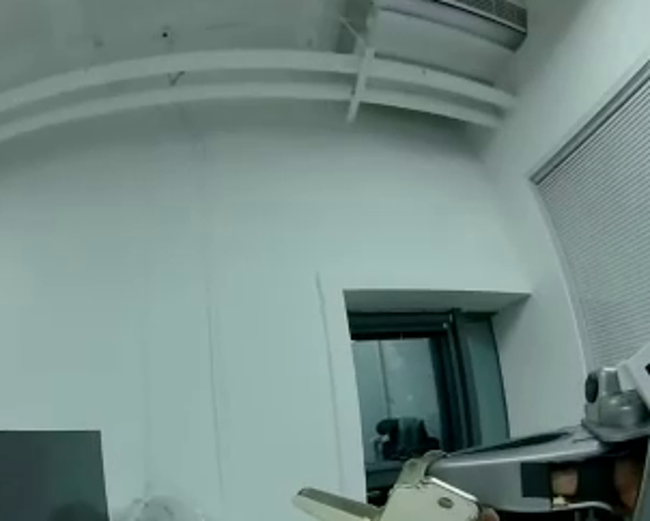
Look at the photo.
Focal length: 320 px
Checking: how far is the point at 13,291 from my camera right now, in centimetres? 117.3 centimetres.
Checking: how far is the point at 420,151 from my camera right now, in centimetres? 226.7 centimetres.
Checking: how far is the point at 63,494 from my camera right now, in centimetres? 48.0 centimetres.
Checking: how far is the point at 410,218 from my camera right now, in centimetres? 193.0 centimetres.
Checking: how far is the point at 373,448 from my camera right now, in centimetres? 153.1 centimetres.
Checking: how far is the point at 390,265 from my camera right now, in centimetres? 173.0 centimetres.
